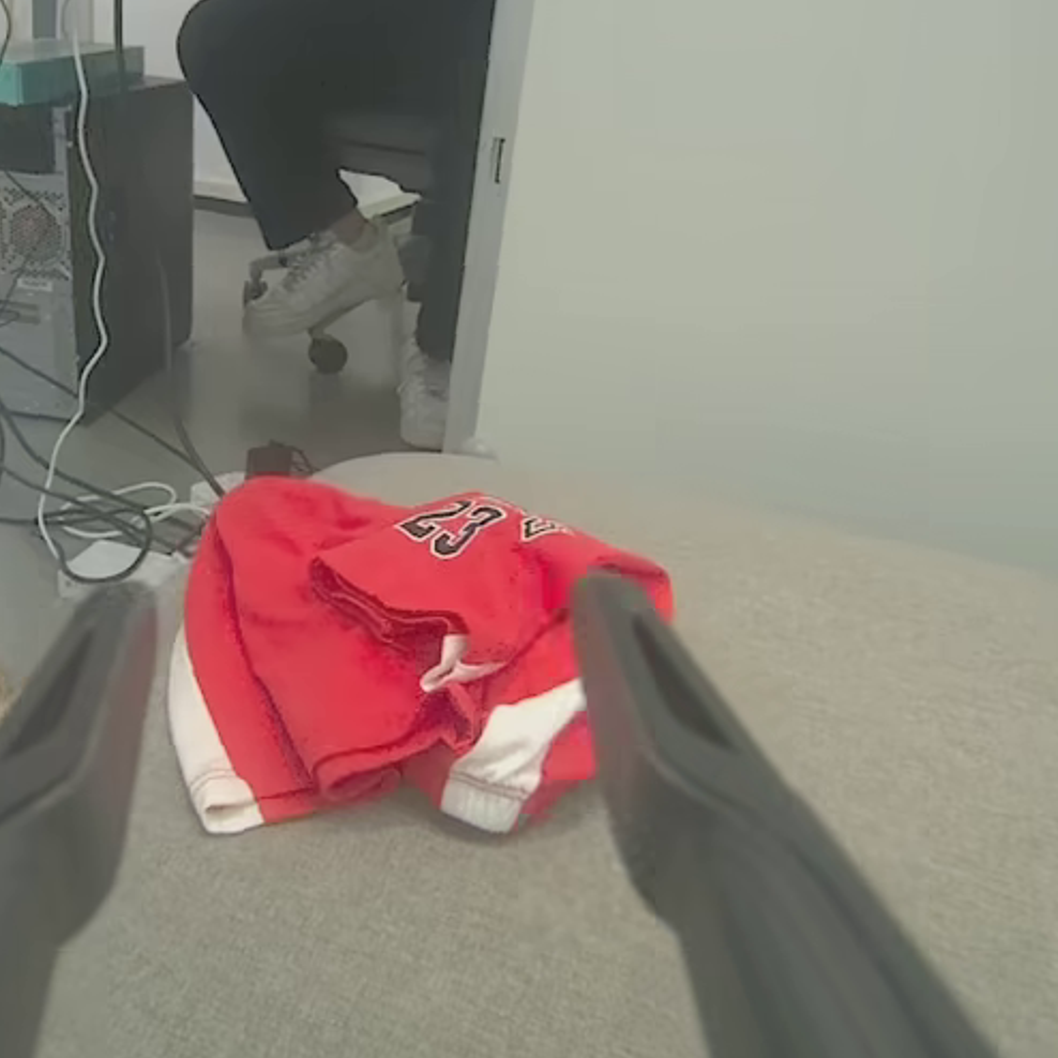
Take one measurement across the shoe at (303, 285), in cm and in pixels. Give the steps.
True span ≈ 28.8 cm
Opposite edges: (246, 308), (395, 250)
Span in the image = sqrt((395 - 246)^2 + (308 - 250)^2) = 160 px
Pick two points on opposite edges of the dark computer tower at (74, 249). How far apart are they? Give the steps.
True span ≈ 43.6 cm
Opposite edges: (66, 101), (85, 416)
Span in the image = sqrt((85 - 66)^2 + (416 - 101)^2) = 316 px
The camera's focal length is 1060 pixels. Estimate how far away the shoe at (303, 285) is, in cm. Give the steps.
Depth = focal length * true span / span in the image = 1060 * 28.8 / 160 = 190.8 cm
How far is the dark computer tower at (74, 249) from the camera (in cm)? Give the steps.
Depth = focal length * true span / span in the image = 1060 * 43.6 / 316 = 146.3 cm
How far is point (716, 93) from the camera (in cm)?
78.0
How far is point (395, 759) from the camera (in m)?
0.313
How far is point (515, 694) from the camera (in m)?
0.330
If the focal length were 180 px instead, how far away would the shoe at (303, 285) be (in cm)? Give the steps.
Depth = focal length * true span / span in the image = 180 * 28.8 / 160 = 32.4 cm
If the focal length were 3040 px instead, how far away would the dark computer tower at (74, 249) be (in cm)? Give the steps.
Depth = focal length * true span / span in the image = 3040 * 43.6 / 316 = 419.4 cm
